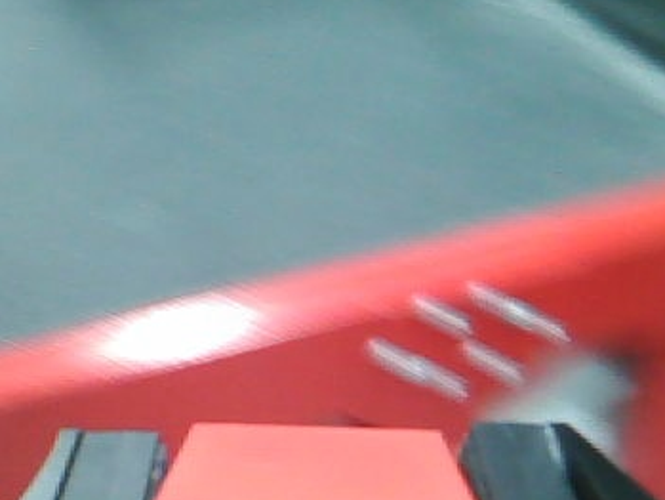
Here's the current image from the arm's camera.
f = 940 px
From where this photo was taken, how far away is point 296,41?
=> 32.2in from the camera.
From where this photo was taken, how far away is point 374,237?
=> 23.7in from the camera.
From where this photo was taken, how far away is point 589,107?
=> 28.8in from the camera.
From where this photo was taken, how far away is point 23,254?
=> 23.0in from the camera.
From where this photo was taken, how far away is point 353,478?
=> 4.1in from the camera.
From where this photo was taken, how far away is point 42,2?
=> 34.6in from the camera.
